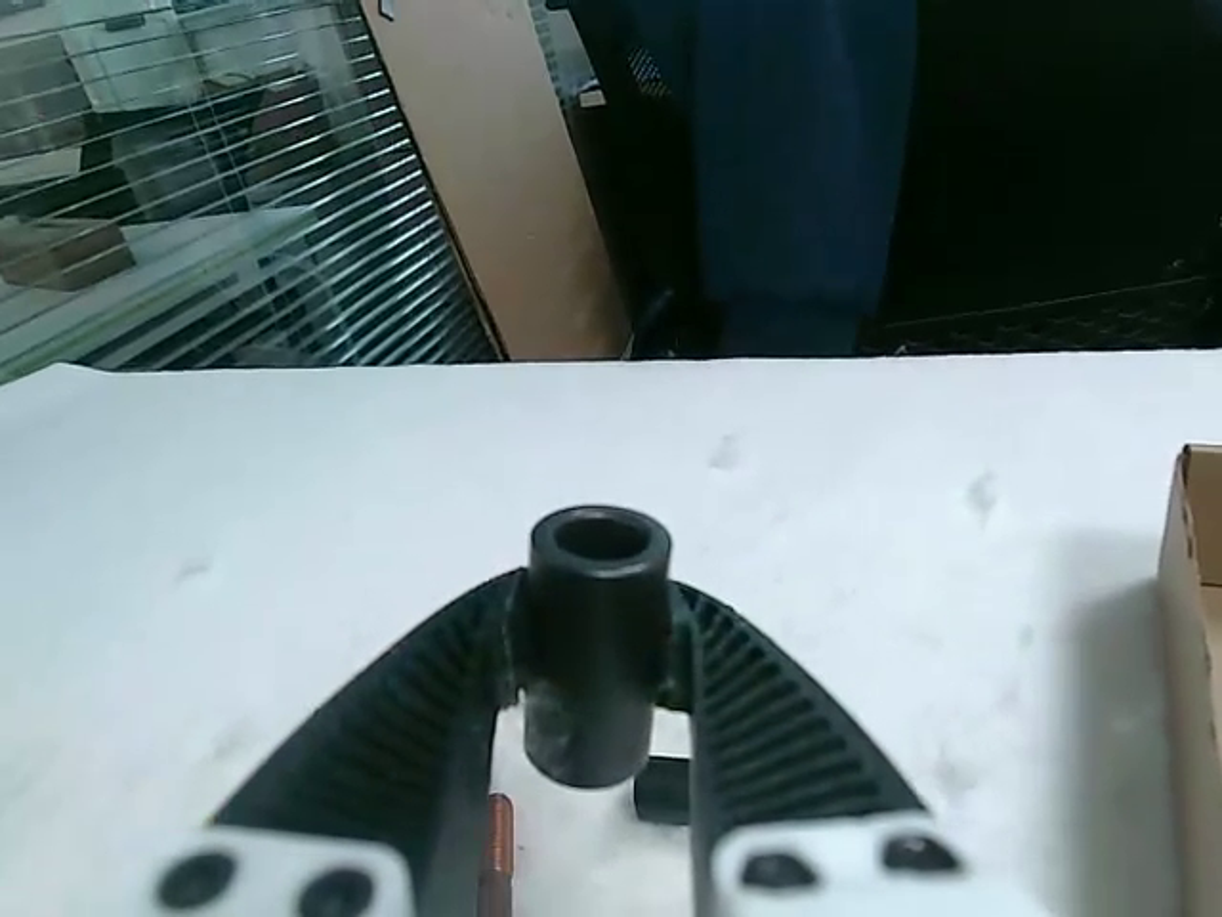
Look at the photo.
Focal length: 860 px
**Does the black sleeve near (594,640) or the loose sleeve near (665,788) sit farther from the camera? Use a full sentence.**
Comparing the black sleeve near (594,640) with the loose sleeve near (665,788), the object at greater depth is the loose sleeve.

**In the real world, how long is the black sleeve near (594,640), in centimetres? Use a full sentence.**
Measured end to end, the black sleeve near (594,640) is approximately 4.3 centimetres.

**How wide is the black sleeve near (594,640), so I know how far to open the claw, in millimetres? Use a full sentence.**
From the image, the width of the black sleeve near (594,640) is estimated at 23 millimetres.

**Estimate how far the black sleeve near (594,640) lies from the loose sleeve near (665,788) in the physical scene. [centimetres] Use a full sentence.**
The distance of the loose sleeve near (665,788) from the black sleeve near (594,640) is about 12.1 centimetres.

